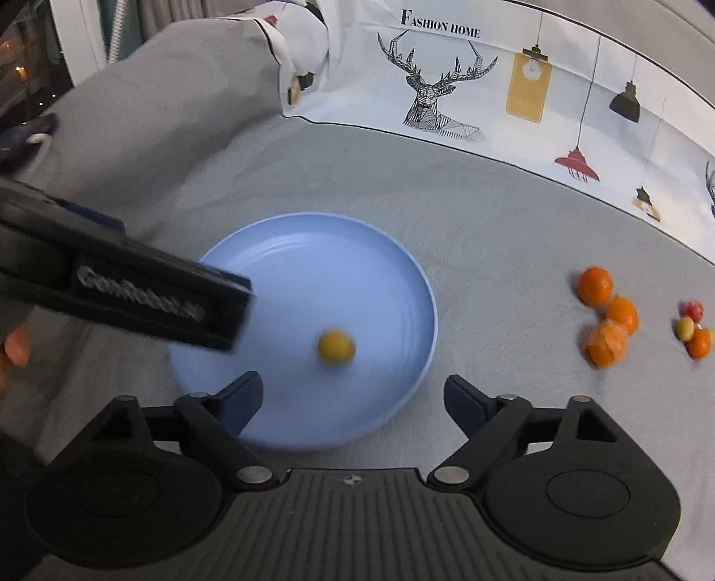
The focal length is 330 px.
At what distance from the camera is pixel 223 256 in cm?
26.8

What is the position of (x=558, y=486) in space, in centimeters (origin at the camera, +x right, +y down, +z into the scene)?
(3.9, 3.5, 4.7)

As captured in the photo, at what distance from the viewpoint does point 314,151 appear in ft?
1.292

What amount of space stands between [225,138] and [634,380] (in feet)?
1.680

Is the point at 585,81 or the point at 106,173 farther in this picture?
the point at 585,81

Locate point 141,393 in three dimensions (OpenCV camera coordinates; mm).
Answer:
(-166, 72, 215)

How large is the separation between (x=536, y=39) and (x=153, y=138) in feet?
1.736

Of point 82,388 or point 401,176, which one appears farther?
point 401,176

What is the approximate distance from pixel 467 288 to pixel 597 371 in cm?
14.3

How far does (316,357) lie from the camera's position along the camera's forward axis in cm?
23.7

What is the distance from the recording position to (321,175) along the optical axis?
0.361m

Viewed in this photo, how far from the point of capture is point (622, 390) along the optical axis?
0.217 meters

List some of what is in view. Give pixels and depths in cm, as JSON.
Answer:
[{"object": "plate", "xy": [393, 267], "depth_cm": 26.9}]

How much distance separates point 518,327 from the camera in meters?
0.257

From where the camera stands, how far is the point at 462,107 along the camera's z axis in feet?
1.442

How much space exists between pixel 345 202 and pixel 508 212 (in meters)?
0.182

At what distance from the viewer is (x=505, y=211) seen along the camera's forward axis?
33.8cm

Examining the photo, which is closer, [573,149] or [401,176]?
[401,176]
